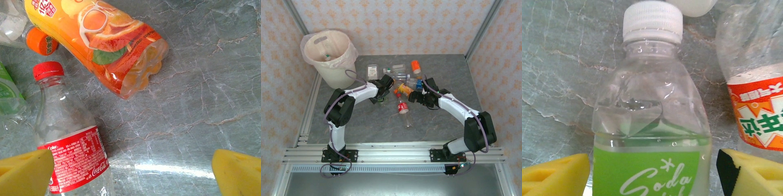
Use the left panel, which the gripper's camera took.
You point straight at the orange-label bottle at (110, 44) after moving 1.6 cm left and 5.6 cm up.
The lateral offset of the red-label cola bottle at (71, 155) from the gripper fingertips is 5.5 cm left.
